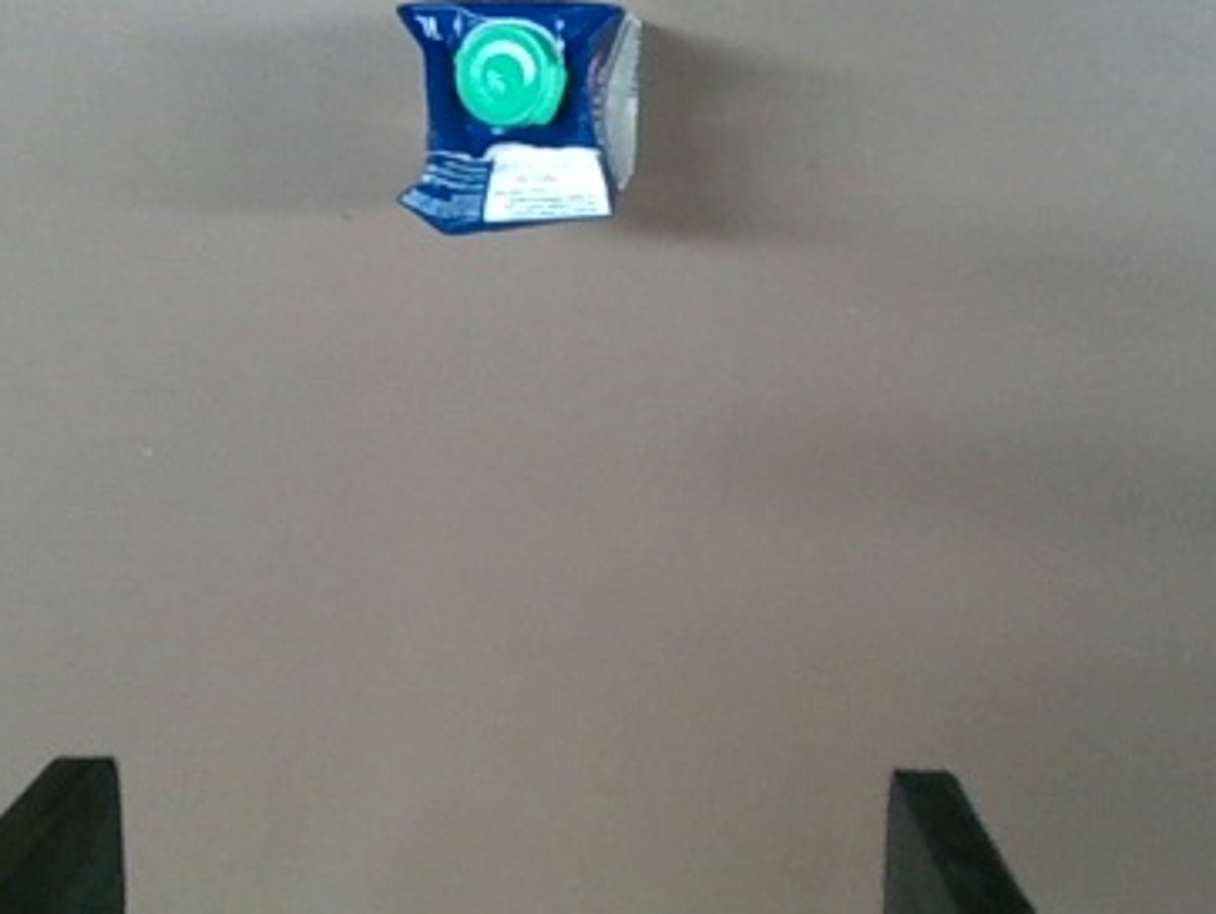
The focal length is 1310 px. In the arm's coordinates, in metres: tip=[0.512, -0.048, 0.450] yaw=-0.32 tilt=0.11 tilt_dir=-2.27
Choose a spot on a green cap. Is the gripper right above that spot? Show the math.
Green cap: pixel (515, 75)
Where the gripper would land: (605, 300)
Gap right in the image ≈ -0.020 m
Gap up in the image ≈ 0.100 m
Image right, in the arm's axes = (cos(yaw), sin(yaw)) = (cos(-0.32), sin(-0.32)) = (0.949, -0.315)
Image up, in the arm's axes = (-sin(yaw), cos(yaw)) = (0.315, 0.949)
Move = gap right · image right + gap up · image up = -0.020 · (0.949, -0.315) + 0.100 · (0.315, 0.949) = (0.013, 0.101) m
Goal = tip + move = (0.512, -0.048) + (0.013, 0.101) = (0.525, 0.053) m
Distance to move = √(0.013² + 0.101²) = 0.102 m
Lined up (within 0.02 m)? 0.102 ≥ 0.02, so no
